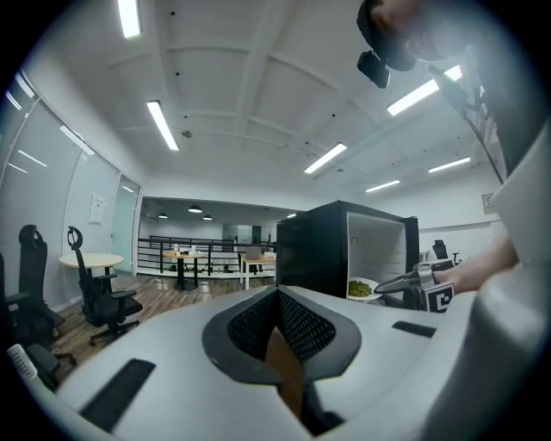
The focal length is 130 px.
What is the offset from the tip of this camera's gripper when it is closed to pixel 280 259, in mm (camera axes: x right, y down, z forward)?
(13, 99, 401)

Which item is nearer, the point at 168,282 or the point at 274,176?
the point at 168,282

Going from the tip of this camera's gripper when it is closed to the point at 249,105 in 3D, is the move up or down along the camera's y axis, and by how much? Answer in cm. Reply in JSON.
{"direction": "up", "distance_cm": 238.7}

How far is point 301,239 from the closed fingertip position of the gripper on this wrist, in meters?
0.270

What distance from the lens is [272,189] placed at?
3837mm

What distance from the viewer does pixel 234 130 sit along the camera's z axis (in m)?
2.701

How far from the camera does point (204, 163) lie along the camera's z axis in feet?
10.328

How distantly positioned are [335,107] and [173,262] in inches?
215.68

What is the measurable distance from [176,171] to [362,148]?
5021 mm

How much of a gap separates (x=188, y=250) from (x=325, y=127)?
407.8cm

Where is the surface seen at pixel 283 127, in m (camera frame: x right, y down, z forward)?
(0.199, -2.177, 2.622)

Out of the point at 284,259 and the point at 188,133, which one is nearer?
the point at 284,259

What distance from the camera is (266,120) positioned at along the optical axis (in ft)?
8.002

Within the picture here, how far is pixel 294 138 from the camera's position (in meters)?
2.913

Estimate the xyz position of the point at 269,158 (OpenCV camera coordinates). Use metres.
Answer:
(-0.182, -1.913, 3.711)

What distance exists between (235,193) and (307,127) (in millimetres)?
2468

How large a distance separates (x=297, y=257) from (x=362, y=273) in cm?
40.0

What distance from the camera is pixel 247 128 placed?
8.799 feet

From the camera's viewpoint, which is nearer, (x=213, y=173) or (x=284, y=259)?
(x=284, y=259)

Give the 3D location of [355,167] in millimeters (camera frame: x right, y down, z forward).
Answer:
(2622, -1766, 3643)

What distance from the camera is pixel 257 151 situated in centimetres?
340.1

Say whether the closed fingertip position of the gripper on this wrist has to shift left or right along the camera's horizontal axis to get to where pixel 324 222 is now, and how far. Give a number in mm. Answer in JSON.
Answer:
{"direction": "right", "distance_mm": 104}

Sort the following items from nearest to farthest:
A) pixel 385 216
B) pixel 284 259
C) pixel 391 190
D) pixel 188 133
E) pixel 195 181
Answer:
pixel 385 216 < pixel 284 259 < pixel 188 133 < pixel 195 181 < pixel 391 190

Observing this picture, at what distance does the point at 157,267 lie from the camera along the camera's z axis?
2.845 m

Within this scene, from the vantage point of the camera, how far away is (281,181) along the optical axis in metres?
3.927

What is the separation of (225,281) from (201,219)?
2338 mm

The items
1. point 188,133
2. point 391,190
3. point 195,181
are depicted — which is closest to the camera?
point 188,133
